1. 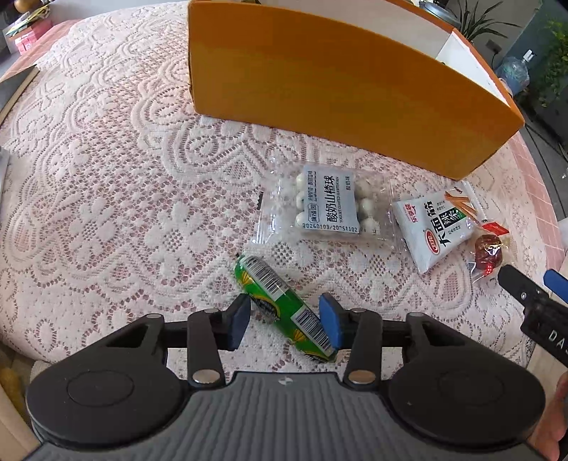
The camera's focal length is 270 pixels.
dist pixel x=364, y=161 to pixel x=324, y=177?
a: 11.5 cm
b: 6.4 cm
b: 6.4 cm
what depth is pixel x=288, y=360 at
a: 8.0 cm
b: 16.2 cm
b: 16.2 cm
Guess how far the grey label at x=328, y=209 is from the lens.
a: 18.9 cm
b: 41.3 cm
a: 18.9 cm
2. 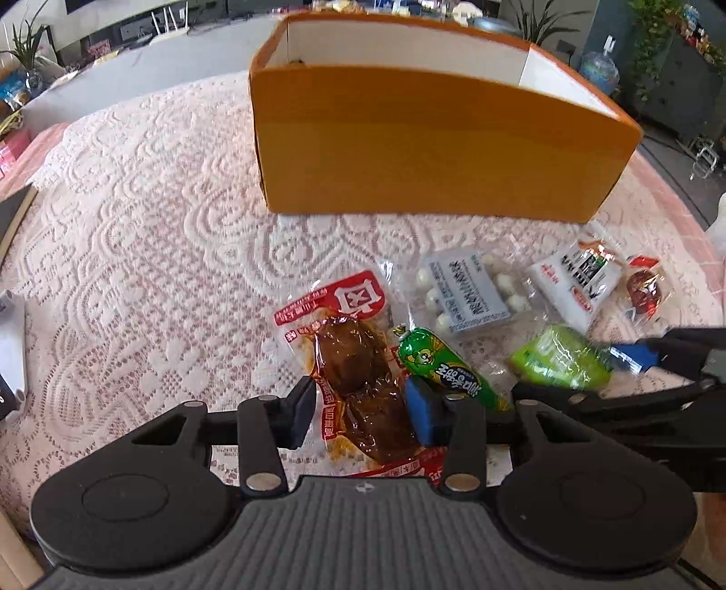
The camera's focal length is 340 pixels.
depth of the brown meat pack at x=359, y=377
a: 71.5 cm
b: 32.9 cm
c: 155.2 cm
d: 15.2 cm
d: 15.2 cm
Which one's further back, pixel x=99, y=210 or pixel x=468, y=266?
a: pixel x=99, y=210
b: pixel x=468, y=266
a: pixel x=99, y=210
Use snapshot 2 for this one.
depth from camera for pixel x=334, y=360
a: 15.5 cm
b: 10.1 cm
a: 15.5 cm
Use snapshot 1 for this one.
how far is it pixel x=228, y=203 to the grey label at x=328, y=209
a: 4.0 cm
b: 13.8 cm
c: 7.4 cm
c: 7.4 cm
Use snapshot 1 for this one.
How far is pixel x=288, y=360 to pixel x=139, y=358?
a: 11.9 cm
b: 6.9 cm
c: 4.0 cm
a: 11.9 cm
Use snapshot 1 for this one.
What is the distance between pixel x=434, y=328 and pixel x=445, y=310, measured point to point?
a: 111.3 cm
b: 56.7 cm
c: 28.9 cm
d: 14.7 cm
d: 14.7 cm
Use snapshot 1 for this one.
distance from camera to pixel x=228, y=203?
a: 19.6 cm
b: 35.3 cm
a: 19.6 cm
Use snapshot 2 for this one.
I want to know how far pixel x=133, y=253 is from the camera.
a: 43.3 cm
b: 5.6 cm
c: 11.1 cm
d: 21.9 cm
d: 21.9 cm
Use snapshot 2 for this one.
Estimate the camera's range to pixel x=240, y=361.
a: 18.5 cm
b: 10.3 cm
a: 18.5 cm
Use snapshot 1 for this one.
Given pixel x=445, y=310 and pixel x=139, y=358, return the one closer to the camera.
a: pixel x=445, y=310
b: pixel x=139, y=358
b: pixel x=139, y=358
